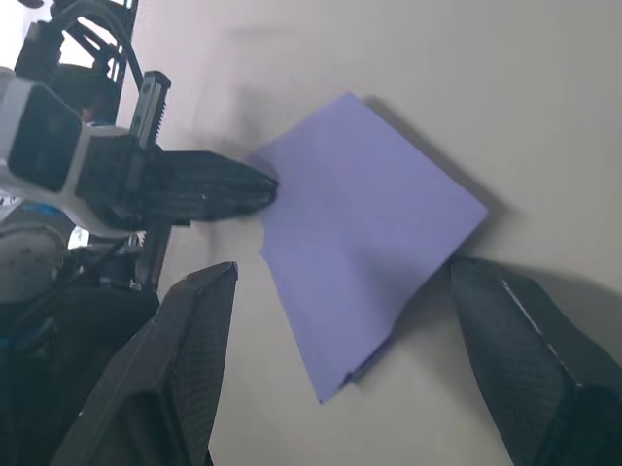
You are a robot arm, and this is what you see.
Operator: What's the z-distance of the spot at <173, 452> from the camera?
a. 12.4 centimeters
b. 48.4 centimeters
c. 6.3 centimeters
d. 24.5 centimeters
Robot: c
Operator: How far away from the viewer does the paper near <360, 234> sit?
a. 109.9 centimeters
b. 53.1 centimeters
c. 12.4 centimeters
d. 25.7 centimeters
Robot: c
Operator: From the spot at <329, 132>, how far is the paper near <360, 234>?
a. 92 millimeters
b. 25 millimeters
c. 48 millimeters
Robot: c
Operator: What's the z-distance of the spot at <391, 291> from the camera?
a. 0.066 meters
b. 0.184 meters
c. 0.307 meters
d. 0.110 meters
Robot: d
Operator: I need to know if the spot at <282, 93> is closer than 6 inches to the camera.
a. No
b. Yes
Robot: a
